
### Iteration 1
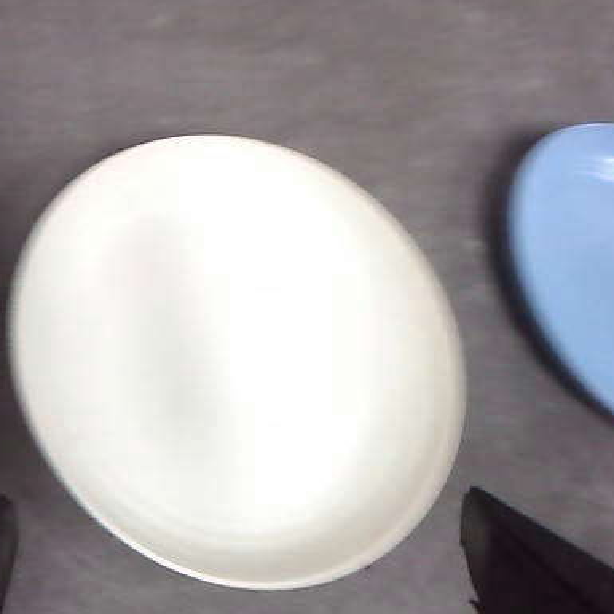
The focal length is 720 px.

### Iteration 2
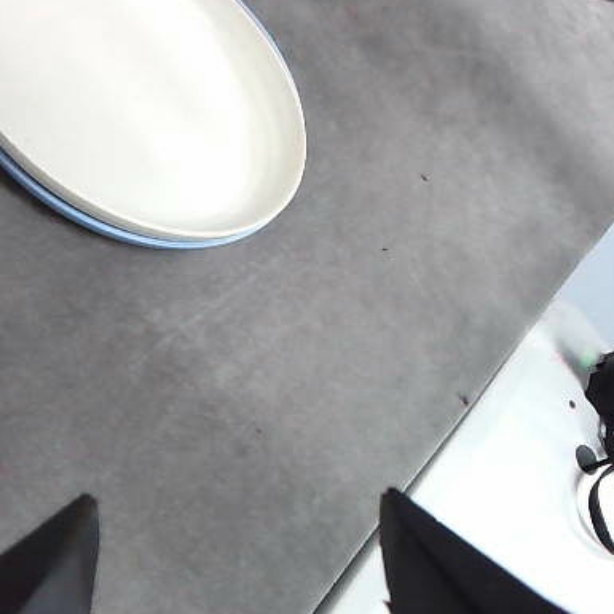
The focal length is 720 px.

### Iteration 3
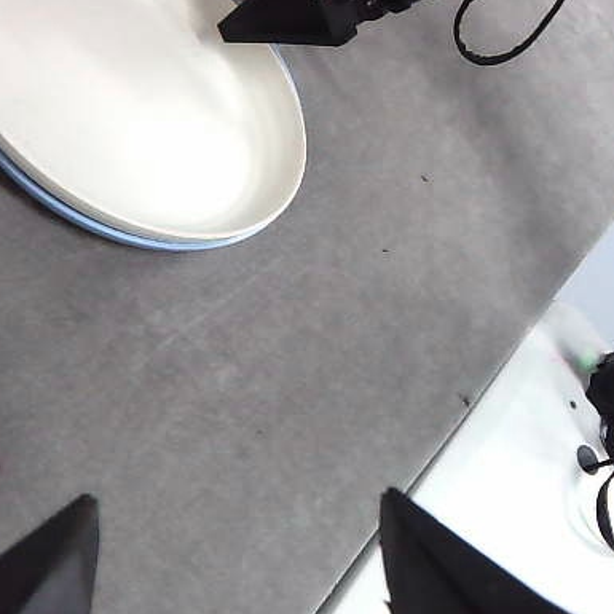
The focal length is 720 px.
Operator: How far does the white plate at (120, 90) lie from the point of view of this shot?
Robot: 0.396 m
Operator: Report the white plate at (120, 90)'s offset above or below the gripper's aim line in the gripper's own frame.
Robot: up by 0.060 m
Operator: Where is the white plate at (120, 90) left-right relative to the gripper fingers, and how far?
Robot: left by 0.067 m
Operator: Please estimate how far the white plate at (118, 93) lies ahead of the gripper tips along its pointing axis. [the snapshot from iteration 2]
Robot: 0.313 m
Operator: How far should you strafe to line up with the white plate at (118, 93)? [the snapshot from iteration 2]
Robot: left by 0.068 m
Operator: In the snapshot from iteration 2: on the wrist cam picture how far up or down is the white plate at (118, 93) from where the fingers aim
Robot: up by 0.058 m
